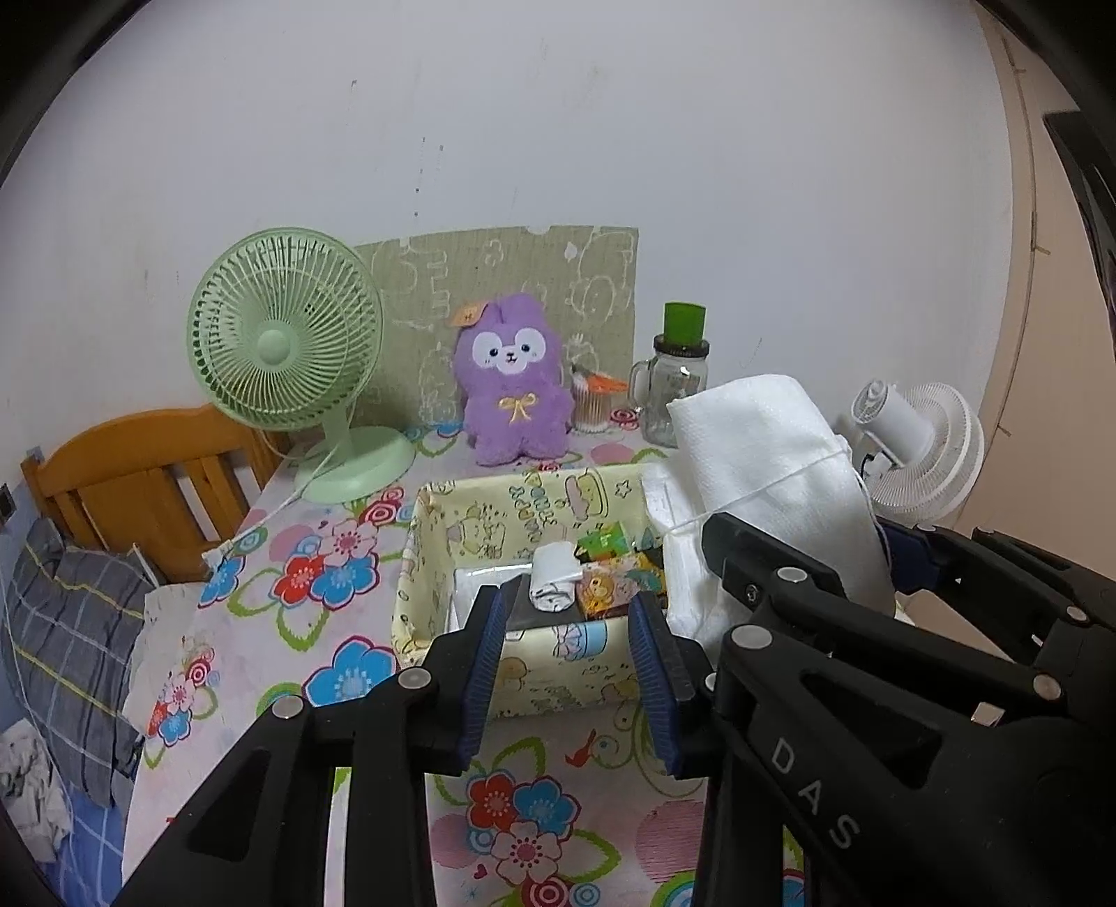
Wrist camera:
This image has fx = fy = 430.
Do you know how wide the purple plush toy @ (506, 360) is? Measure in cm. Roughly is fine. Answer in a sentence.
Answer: The purple plush toy @ (506, 360) is approximately 12 centimetres in width.
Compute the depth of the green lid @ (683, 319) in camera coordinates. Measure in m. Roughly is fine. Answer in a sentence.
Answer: Relative to the camera, the green lid @ (683, 319) sits at a depth of 0.48 metres.
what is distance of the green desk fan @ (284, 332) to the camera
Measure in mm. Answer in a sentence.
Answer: The green desk fan @ (284, 332) sits 316 millimetres from the camera.
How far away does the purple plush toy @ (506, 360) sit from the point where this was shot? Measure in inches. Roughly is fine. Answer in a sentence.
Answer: Measured from the camera, the purple plush toy @ (506, 360) is 20 inches away.
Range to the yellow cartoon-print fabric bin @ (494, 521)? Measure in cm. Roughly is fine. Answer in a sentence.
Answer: From the viewpoint of this photo, the yellow cartoon-print fabric bin @ (494, 521) is 34 centimetres away.
